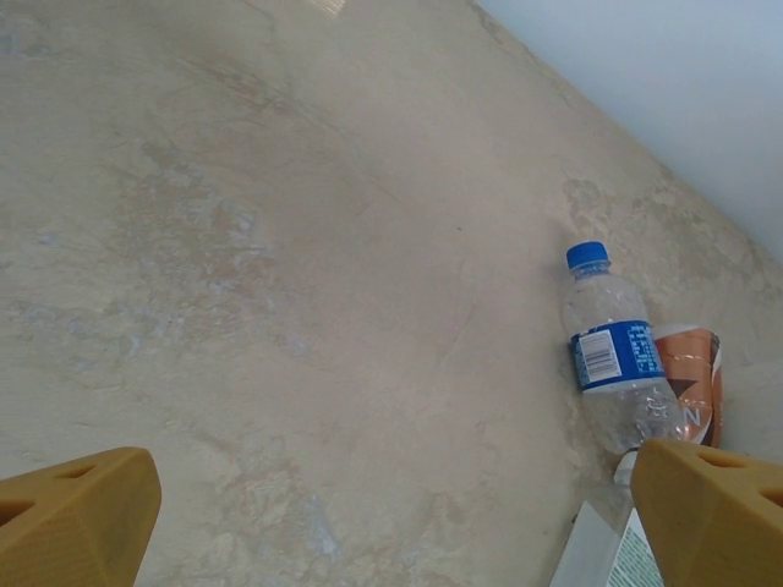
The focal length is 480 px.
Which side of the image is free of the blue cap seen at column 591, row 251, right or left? Left.
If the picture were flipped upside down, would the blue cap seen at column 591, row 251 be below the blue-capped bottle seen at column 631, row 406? Yes.
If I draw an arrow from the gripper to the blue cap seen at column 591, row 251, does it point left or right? Right.
